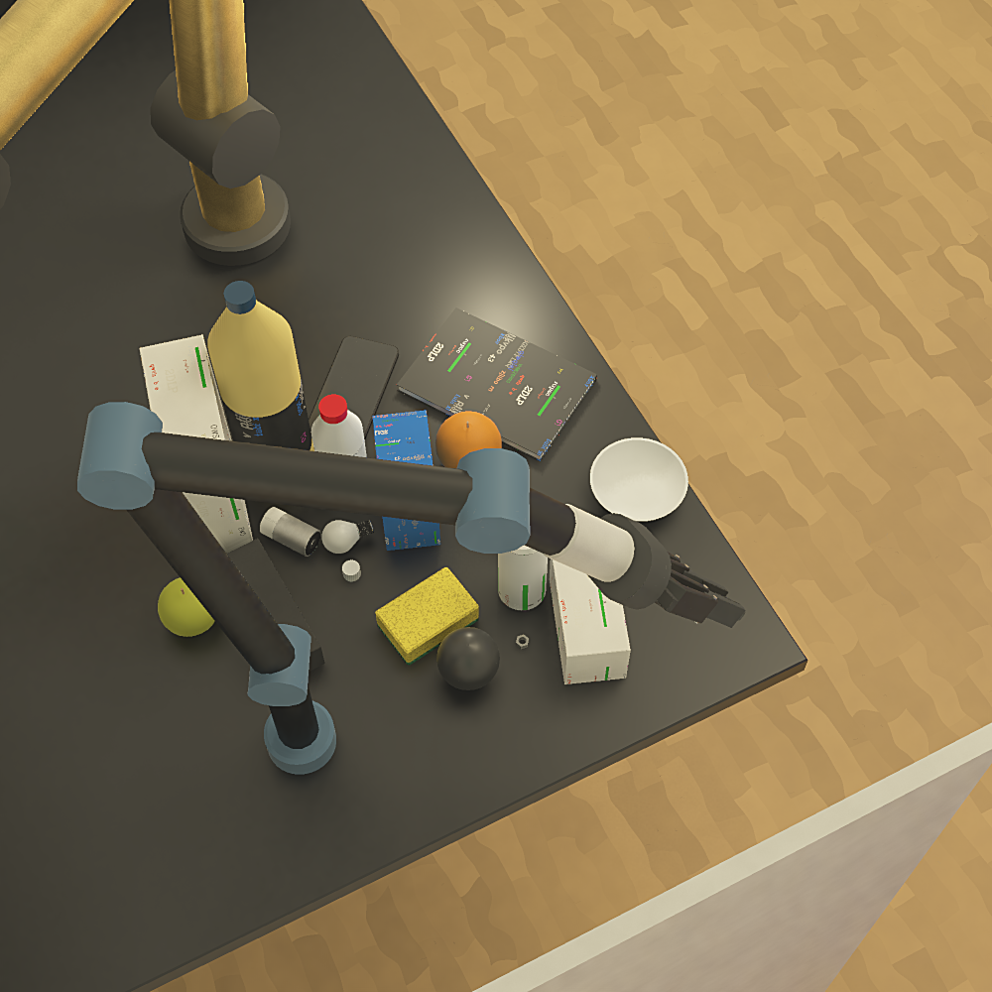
Relative to the camera, the cap at column 351, row 570 sits at a depth of 1.7m.
Point column 211, row 187 has a depth from the camera of 1.9m.
The bulb at column 344, row 535 is at a depth of 1.7m.
The distance from the camera to the bowl at column 639, row 479 is 1.8m.
Point column 258, row 551 is at a depth of 1.7m.
